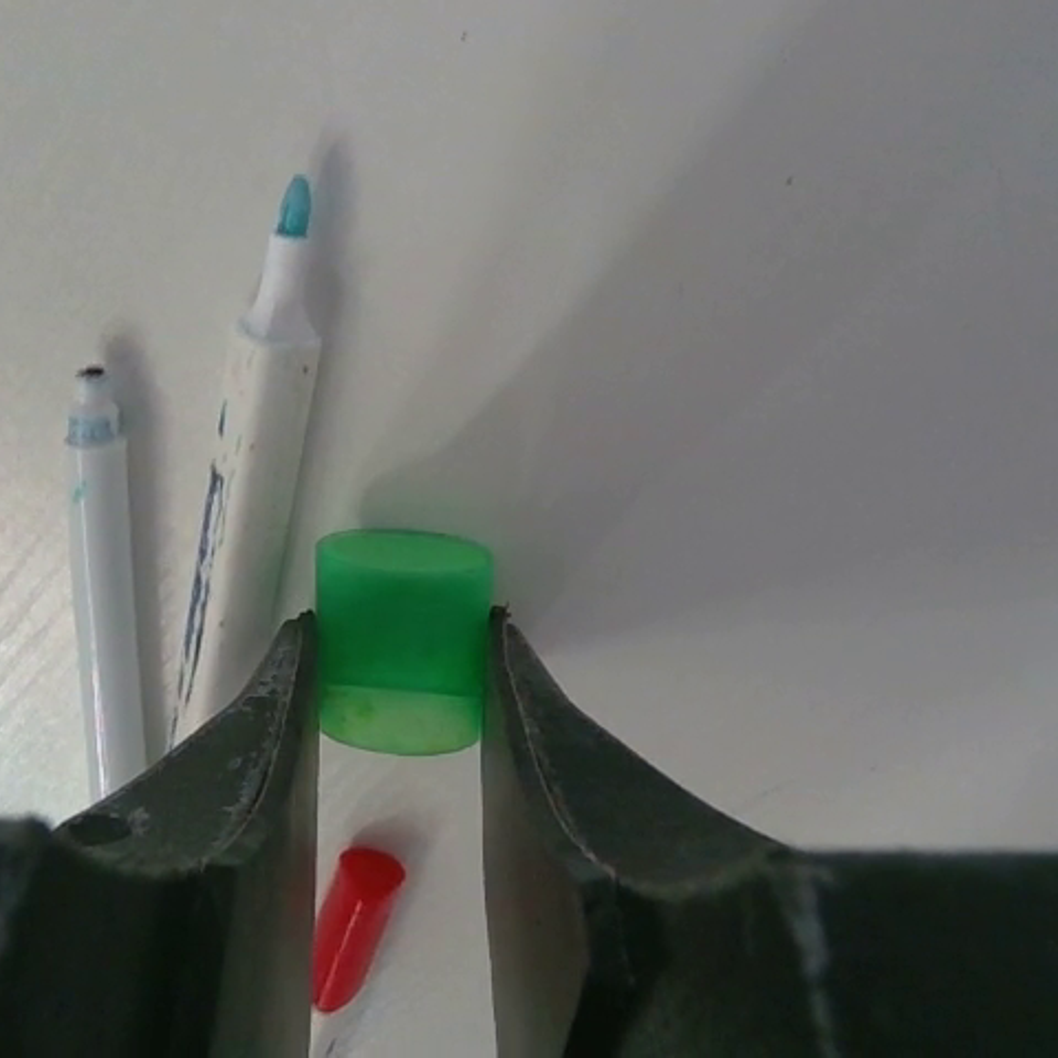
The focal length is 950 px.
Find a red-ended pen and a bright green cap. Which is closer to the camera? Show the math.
Red-ended pen: at (366, 876), depth ≈ 16.8 cm
Bright green cap: at (406, 583), depth ≈ 13.5 cm
Compare the depths: 13.5 < 16.8
Closer to the camera: bright green cap
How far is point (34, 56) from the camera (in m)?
0.12
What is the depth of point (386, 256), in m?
0.13
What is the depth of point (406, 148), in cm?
12.4
